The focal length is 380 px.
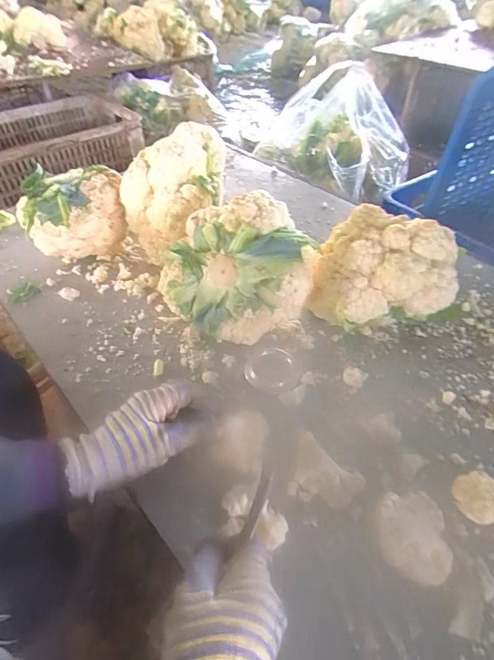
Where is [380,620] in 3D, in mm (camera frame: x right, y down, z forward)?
(97, 210, 276)

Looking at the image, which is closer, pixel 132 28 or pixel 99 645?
pixel 99 645

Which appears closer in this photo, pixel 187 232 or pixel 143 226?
pixel 187 232

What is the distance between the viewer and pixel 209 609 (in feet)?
0.713

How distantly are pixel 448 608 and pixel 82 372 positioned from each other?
40.1cm

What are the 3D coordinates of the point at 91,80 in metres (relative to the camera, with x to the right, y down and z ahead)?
(-0.515, -0.824, 1.261)

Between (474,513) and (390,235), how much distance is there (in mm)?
263

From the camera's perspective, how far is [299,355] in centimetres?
45.4

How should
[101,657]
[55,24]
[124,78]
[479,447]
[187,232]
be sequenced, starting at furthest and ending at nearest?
[55,24]
[124,78]
[101,657]
[187,232]
[479,447]

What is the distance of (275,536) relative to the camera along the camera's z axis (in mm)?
291

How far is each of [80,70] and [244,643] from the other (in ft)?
5.136

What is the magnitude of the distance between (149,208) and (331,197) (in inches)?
15.81

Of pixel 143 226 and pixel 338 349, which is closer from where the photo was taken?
pixel 338 349

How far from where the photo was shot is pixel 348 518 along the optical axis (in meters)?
0.324

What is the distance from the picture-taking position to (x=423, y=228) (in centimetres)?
39.8

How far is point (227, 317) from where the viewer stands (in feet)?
1.380

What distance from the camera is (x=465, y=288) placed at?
1.783 ft

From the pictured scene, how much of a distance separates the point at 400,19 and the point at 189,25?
3.675 feet

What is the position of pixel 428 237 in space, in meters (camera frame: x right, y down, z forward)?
(0.188, -0.096, 0.396)

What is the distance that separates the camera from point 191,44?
1545 millimetres

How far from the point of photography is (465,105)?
0.621m

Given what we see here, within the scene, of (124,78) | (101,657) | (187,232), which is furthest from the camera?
(124,78)

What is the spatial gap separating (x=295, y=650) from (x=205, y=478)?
5.32 inches
